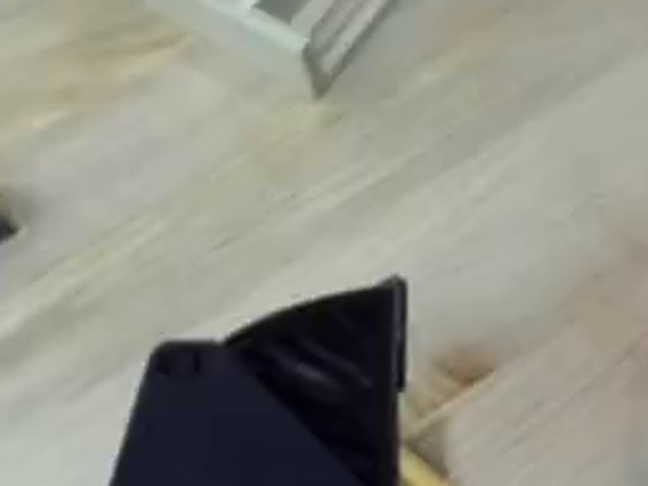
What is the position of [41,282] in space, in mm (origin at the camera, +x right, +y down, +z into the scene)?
(-129, 18, 440)

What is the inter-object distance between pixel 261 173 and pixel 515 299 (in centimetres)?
13.4

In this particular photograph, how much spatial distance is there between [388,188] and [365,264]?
38mm

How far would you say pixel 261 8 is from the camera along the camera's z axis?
0.428 m

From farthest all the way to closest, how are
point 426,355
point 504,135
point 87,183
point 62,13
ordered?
point 62,13
point 87,183
point 504,135
point 426,355

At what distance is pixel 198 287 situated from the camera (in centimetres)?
42.4

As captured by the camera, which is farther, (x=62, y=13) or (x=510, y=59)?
(x=62, y=13)

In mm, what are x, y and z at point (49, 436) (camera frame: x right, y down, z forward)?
(-118, 84, 412)

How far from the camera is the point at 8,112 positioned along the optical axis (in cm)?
47.9

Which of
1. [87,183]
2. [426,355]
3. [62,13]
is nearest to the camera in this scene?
[426,355]

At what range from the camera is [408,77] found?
0.442 meters

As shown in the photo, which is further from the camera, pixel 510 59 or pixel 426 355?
pixel 510 59

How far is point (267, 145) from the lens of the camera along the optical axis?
0.444m

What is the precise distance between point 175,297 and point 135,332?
0.023 metres

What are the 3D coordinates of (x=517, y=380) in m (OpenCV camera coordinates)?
(0.081, 0.058, 0.381)

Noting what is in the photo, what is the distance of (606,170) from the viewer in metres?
0.406

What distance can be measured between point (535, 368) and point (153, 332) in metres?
0.169

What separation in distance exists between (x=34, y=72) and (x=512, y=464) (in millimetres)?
308

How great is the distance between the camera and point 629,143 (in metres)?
0.409

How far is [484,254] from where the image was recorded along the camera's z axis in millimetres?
403

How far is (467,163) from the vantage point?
420mm

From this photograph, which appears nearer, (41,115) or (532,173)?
(532,173)

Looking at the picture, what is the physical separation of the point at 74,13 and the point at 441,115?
0.205m
